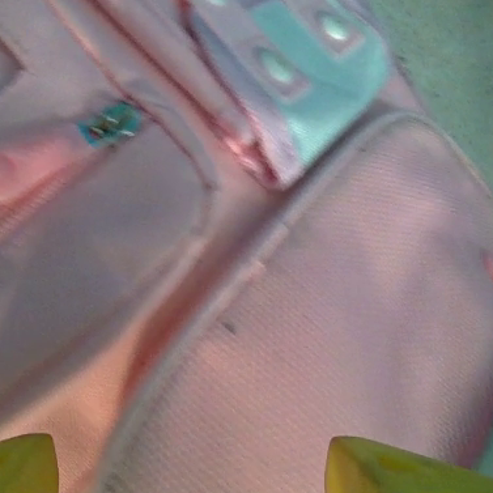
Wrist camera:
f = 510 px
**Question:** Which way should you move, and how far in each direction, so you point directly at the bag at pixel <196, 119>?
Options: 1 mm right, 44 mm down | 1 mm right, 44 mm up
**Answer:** 1 mm right, 44 mm up

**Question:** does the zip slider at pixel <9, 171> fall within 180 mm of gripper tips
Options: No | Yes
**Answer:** Yes

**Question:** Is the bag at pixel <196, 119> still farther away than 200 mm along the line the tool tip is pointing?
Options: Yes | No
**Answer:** No

